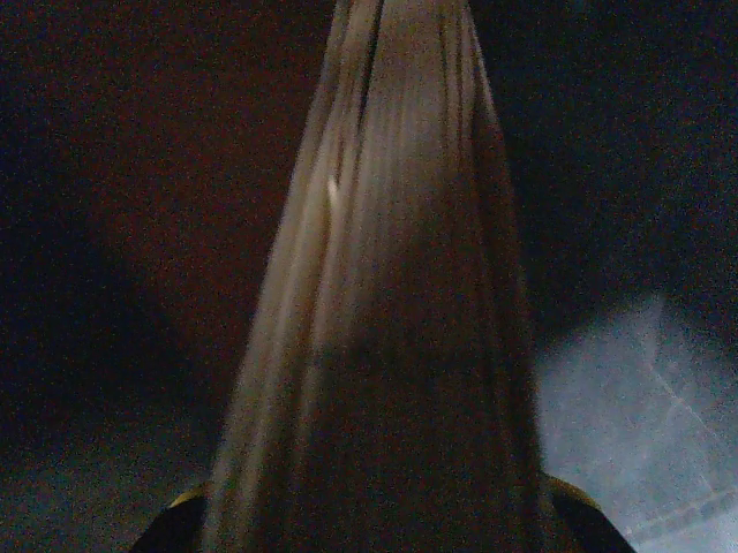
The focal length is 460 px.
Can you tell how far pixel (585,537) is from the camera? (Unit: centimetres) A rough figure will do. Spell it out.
Five centimetres
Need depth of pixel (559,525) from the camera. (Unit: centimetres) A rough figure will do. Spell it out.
Six centimetres
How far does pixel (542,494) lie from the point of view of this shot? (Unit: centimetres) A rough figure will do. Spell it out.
Six centimetres
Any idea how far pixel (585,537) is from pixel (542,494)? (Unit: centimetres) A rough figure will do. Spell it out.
One centimetre
